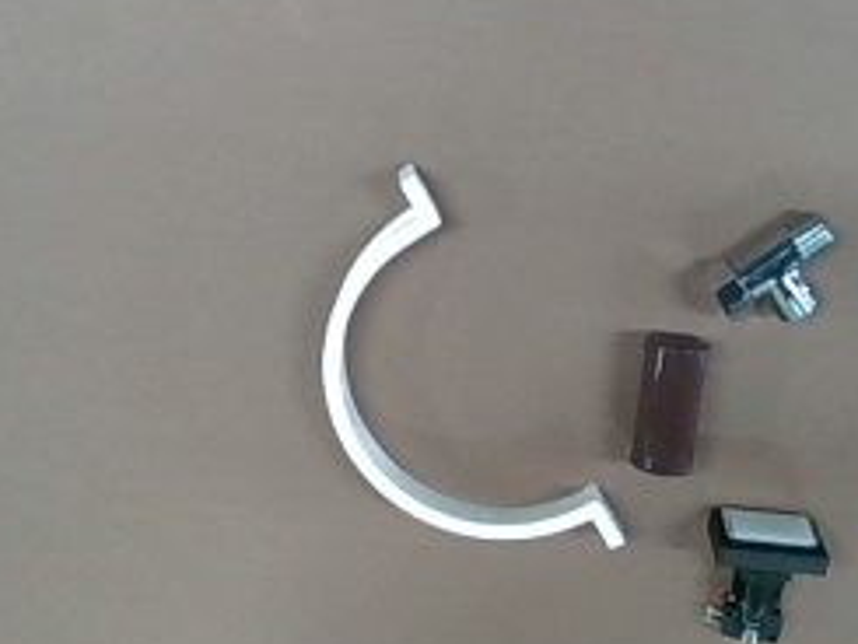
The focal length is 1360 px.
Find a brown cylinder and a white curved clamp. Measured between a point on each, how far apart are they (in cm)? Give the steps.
Brown cylinder: pixel (674, 365), depth ≈ 60.7 cm
White curved clamp: pixel (418, 498), depth ≈ 63.0 cm
Offset in the image plane ≈ 13.1 cm
Depth offset = 63.0 - 60.7 = 2.3 cm
Straight-line distance = sqrt(offset in the image plane^2 + depth offset^2) = sqrt(13.1^2 + 2.3^2) = 13.3 cm
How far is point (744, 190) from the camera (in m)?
0.613
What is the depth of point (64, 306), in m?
0.638
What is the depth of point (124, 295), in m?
0.635
